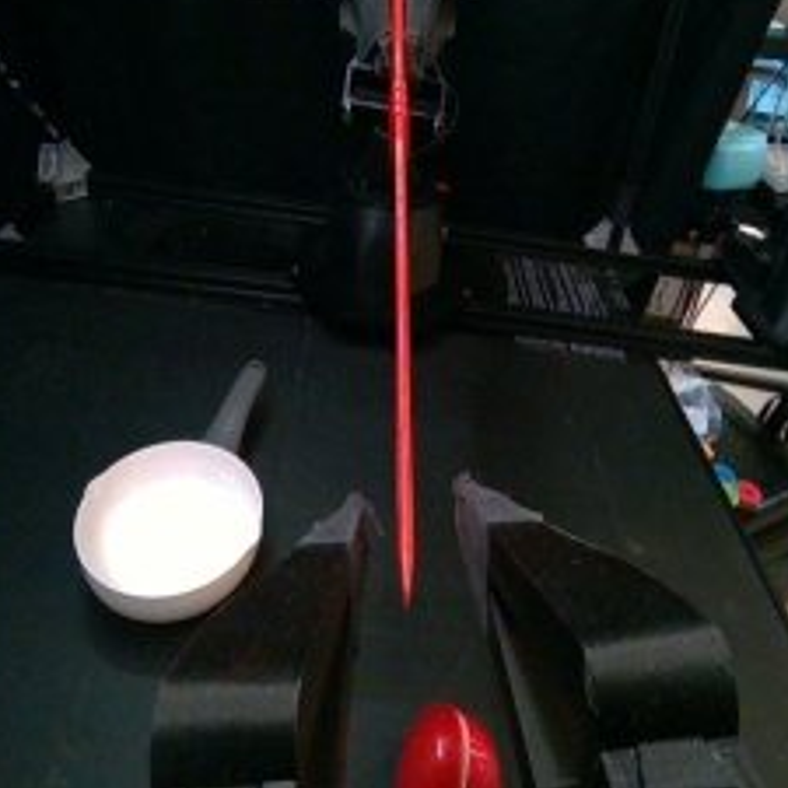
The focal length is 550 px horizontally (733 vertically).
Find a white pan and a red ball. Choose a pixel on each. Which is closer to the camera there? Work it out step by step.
White pan: pixel (166, 530), depth ≈ 38.0 cm
Red ball: pixel (446, 775), depth ≈ 25.7 cm
Comparison: 25.7 < 38.0
Closer: red ball
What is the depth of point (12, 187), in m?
0.610
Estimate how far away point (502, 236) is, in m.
0.762
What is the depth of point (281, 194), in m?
0.762
